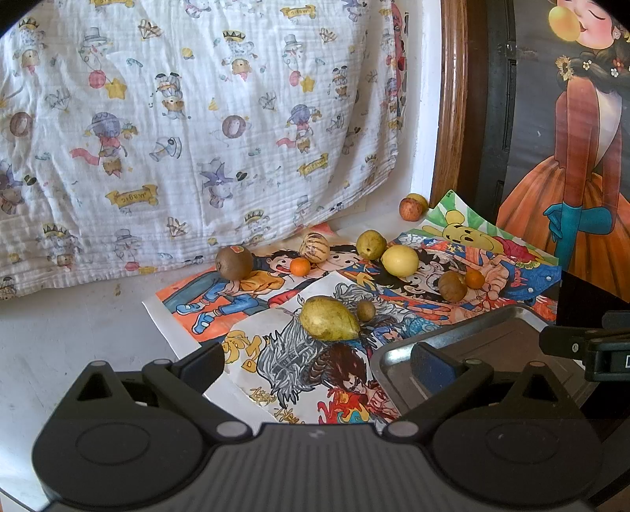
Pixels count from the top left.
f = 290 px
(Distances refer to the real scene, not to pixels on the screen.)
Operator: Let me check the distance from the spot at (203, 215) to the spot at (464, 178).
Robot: about 28.8 in
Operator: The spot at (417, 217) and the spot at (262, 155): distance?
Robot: about 18.5 in
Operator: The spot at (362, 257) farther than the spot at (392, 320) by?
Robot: about 6.6 in
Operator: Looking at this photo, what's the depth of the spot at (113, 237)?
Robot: about 12.8 in
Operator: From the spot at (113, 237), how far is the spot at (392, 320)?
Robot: about 15.7 in
